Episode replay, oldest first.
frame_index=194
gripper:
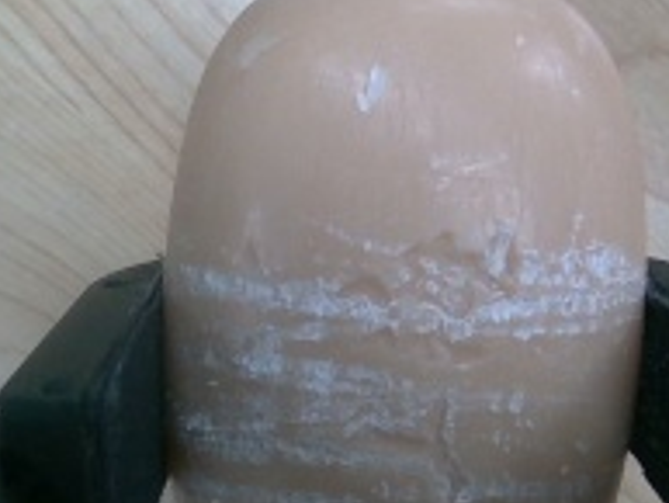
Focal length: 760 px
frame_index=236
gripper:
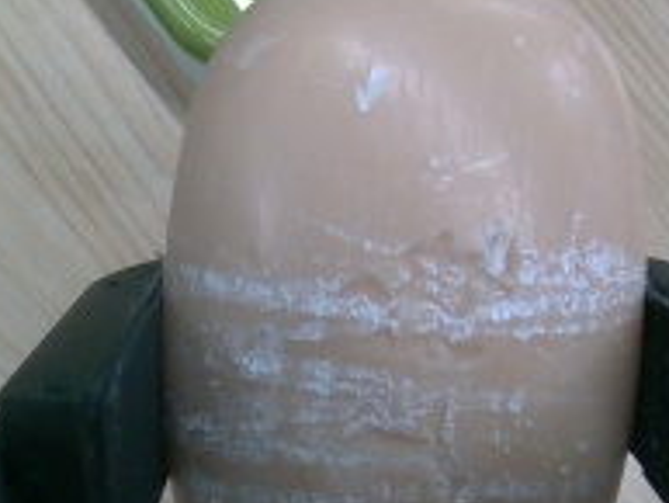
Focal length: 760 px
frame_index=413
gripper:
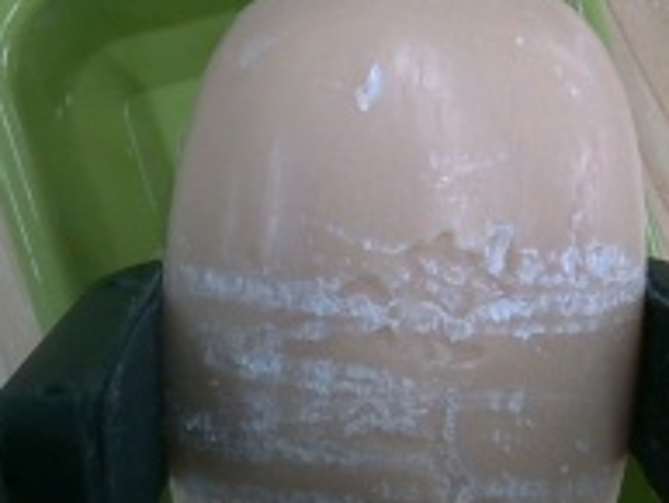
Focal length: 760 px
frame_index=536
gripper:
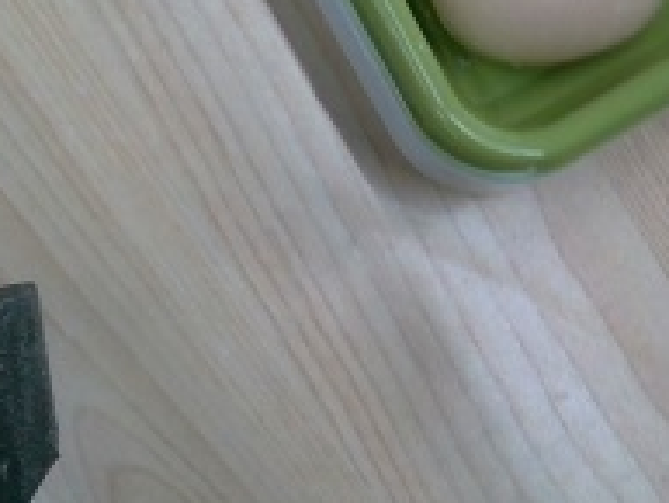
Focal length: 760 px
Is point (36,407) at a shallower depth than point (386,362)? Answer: Yes.
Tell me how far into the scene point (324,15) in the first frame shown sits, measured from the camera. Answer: 74 millimeters.
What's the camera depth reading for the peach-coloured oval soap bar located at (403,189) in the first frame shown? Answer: 69 millimeters.
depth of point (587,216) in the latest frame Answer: 175 millimeters.
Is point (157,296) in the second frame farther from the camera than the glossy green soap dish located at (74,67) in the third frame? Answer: No.
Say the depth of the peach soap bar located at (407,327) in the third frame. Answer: 71 millimeters.
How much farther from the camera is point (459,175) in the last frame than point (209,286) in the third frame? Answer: 70 millimeters.
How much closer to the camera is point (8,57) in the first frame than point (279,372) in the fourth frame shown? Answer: 32 millimeters.
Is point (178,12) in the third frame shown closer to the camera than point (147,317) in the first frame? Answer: No.
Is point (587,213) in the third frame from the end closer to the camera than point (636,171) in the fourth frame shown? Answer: Yes.
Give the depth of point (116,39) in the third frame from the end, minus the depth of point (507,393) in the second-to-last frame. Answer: 113 millimeters.
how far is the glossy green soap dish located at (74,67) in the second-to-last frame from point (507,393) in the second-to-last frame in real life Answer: 86 millimeters.
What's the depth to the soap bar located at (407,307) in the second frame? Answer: 71 millimeters.
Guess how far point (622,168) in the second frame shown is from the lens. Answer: 76 millimeters.
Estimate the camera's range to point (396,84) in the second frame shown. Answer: 71 millimeters.
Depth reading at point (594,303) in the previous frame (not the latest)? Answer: 74 millimeters.
